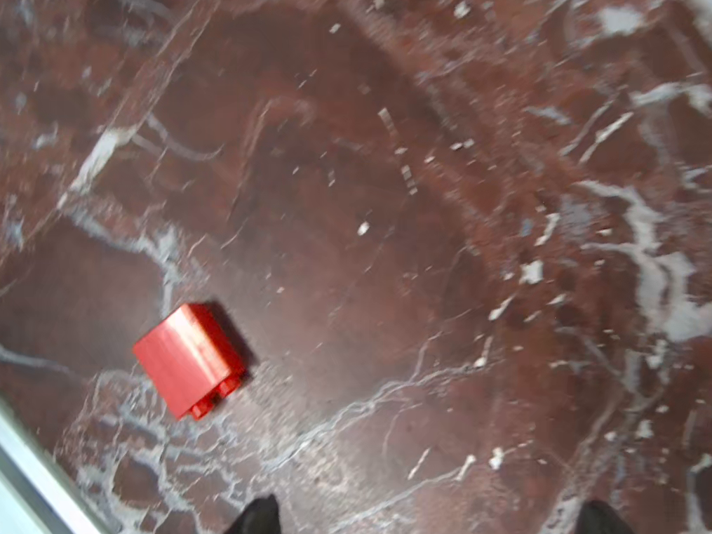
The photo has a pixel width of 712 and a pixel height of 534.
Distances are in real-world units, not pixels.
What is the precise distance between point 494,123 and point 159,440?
0.215m

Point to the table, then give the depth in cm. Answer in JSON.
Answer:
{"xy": [422, 175], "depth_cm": 22.8}

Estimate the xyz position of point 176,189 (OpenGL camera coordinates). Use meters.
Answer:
(-0.088, 0.037, -0.253)

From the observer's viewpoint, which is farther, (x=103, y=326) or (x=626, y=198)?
(x=103, y=326)

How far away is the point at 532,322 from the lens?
213 millimetres

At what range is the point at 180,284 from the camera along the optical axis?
0.249 m

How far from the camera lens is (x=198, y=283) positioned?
247mm

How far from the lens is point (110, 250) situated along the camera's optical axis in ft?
0.844

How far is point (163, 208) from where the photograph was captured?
0.253m

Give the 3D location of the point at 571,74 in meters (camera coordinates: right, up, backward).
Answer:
(0.105, 0.088, -0.216)

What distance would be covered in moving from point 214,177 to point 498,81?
0.148 meters

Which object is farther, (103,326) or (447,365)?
(103,326)

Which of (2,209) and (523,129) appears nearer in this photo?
(523,129)

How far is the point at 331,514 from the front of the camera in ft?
0.742

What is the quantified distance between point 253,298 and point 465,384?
0.356 feet

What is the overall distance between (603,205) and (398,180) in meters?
0.099

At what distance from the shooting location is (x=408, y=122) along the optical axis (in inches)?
9.11

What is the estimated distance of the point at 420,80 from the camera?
0.232 meters
